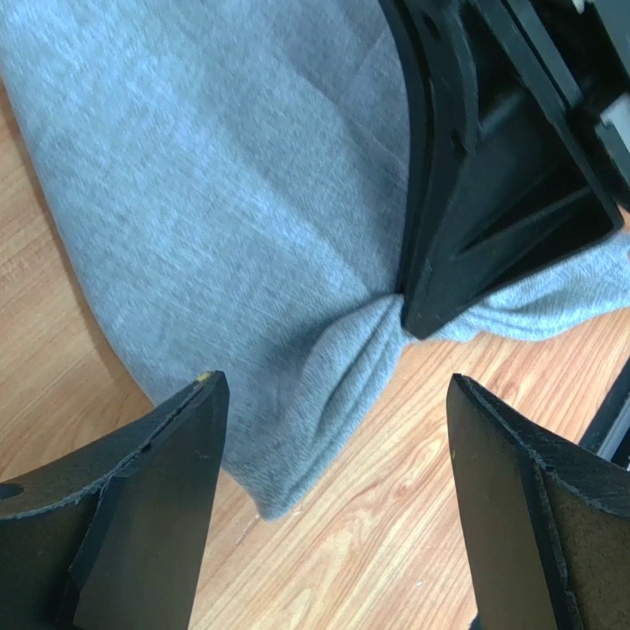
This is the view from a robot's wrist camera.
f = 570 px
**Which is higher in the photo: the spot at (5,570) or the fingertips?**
The fingertips.

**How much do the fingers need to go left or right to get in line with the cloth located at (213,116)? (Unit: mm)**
43 left

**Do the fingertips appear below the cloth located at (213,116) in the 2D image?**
Yes.

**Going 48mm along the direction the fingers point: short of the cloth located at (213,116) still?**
Yes.

